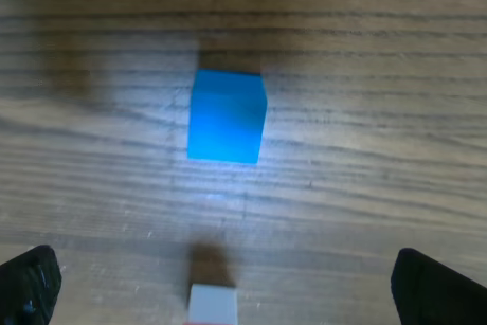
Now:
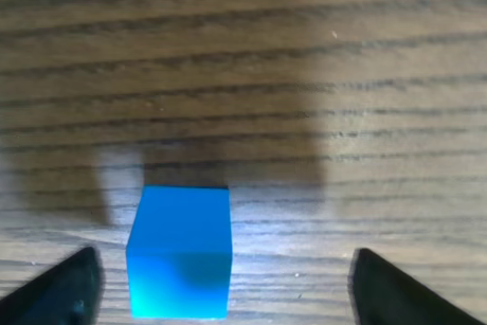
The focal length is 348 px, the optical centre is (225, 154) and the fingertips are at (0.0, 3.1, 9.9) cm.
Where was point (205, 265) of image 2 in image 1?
[246, 110]
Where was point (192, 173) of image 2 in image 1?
[235, 60]
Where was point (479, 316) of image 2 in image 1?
[457, 215]
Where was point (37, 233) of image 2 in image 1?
[111, 109]
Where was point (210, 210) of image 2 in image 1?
[249, 84]
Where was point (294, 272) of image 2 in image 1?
[308, 159]
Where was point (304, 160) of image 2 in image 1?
[321, 54]
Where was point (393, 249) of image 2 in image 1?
[387, 142]
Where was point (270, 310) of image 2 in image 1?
[286, 196]
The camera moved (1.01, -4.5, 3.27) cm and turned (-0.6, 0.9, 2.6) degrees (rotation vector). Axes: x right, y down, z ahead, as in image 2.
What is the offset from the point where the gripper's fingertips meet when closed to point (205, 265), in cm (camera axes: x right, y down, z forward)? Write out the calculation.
Match in image 1: (246, 110)
Lens distortion: small
Corrected for the turn = (246, 110) rotated by (0.6, -0.9, -2.6) degrees = (238, 106)
Disparity in y = 106 − 265 = -159 px
Pixels from centre = 106 − 154 = -48 px
Depth = (focal length × move down − pixels from centre × move ahead) / disparity = (348 × (-4.5) − (-48) × 3.27) / (-159) = (-1566 − (-156.96)) / (-159) = -1409.04 / (-159) = 8.9 cm
Right of the camera = (x − centre x) × depth / focal length = (205 − 225) × 8.9 / 348 = -0.5 cm
Down from the camera = (y − centre y) × depth / focal length = (265 − 154) × 8.9 / 348 = 2.8 cm
Offset = (right, down, depth) − fingertips = (-0.5, 2.8, 8.9) − (0.0, 3.1, 9.9) = (-0.5, -0.3, -1.0) cm
Between the fingers? yes
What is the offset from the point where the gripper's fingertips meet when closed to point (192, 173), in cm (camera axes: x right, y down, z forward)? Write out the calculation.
Match in image 1: (235, 60)
Lens distortion: small
Corrected for the turn = (235, 60) rotated by (0.6, -0.9, -2.6) degrees = (225, 56)
Disparity in y = 56 − 173 = -117 px
Pixels from centre = 56 − 154 = -98 px
Depth = (focal length × move down − pixels from centre × move ahead) / disparity = (348 × (-4.5) − (-98) × 3.27) / (-117) = (-1566 − (-320.46)) / (-117) = -1245.54 / (-117) = 10.6 cm
Right of the camera = (x − centre x) × depth / focal length = (192 − 225) × 10.6 / 348 = -1.0 cm
Down from the camera = (y − centre y) × depth / focal length = (173 − 154) × 10.6 / 348 = 0.6 cm
Offset = (right, down, depth) − fingertips = (-1.0, 0.6, 10.6) − (0.0, 3.1, 9.9) = (-1.0, -2.5, 0.7) cm
Between the fingers? no
